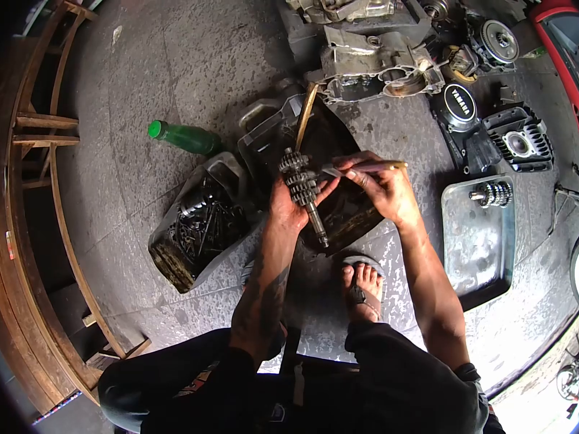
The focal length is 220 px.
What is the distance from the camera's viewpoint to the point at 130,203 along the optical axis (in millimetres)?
561

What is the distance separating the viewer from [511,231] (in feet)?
1.253

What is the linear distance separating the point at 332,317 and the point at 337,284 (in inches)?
3.73

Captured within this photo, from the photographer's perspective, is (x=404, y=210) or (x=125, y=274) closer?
(x=404, y=210)

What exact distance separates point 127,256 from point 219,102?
566mm

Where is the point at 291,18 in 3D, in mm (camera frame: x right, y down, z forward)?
(-5, -374, 294)

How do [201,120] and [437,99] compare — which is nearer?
[437,99]

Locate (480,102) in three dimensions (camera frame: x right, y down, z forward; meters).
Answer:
(0.514, -0.315, 0.375)

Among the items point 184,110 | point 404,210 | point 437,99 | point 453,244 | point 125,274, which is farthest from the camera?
point 125,274

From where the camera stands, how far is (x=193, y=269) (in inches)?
20.77

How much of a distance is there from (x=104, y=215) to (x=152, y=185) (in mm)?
287

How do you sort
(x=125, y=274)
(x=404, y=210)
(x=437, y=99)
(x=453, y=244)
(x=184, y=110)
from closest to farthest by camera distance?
(x=404, y=210) → (x=437, y=99) → (x=453, y=244) → (x=184, y=110) → (x=125, y=274)

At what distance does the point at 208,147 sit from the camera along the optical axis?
1.417ft

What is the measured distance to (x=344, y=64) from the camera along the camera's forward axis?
30.7 centimetres

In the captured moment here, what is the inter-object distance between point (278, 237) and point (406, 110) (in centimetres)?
40.8

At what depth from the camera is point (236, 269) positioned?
0.539 m

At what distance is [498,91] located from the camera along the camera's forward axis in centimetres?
33.9

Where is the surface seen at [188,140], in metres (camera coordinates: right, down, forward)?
(-0.198, -0.147, 0.383)

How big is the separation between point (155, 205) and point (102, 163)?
0.325 m

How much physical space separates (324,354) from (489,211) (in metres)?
0.609

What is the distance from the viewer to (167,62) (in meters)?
0.483

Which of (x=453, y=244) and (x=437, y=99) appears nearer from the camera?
(x=437, y=99)

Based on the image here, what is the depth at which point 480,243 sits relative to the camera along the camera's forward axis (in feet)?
1.415
